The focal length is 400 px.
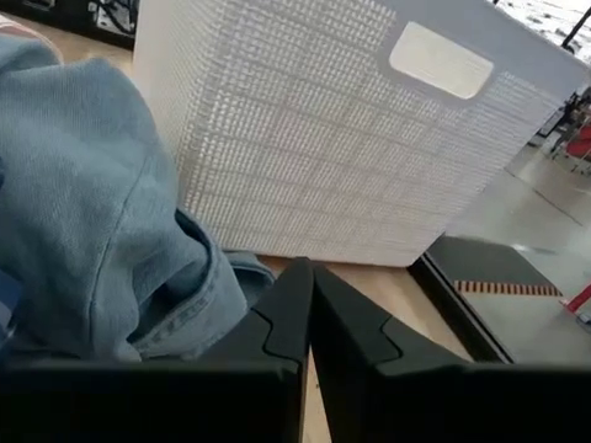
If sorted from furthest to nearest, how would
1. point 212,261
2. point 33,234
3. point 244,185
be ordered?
point 244,185
point 212,261
point 33,234

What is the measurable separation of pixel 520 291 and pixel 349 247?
8.662 ft

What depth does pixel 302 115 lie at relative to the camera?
0.812ft

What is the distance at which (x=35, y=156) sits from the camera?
0.450 ft

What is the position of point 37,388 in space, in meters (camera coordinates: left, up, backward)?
(0.022, -0.014, -0.033)

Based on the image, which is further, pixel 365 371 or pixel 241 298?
pixel 241 298

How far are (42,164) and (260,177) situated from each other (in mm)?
150

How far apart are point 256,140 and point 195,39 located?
0.226 feet

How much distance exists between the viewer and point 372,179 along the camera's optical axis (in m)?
0.305

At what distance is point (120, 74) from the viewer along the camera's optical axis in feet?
0.582

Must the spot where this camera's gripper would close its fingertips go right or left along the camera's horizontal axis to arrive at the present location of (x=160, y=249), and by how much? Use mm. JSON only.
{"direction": "left", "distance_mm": 58}

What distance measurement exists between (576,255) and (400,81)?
4.021 m

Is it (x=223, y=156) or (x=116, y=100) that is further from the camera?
(x=223, y=156)

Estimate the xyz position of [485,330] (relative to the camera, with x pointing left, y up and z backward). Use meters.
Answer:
(-0.168, -0.097, -0.364)

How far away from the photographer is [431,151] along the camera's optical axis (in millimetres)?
305

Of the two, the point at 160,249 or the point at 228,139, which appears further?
the point at 228,139

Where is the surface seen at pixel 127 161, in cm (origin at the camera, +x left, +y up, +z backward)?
(7.1, 2.5, -16.3)

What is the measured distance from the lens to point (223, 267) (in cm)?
20.0

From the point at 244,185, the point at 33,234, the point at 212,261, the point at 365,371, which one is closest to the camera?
the point at 365,371

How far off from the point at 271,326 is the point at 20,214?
4.38 inches

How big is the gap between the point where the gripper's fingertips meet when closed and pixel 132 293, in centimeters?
8.2

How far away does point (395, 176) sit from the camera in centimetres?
31.3

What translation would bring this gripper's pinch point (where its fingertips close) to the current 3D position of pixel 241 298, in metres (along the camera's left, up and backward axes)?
(0.034, -0.026, -0.120)

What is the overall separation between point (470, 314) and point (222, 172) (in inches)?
10.51

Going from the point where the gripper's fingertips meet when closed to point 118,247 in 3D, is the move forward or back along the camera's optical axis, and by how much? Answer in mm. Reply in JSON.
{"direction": "forward", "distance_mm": 32}

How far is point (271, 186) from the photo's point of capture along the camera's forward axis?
0.279m

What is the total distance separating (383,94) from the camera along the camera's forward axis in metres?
0.256
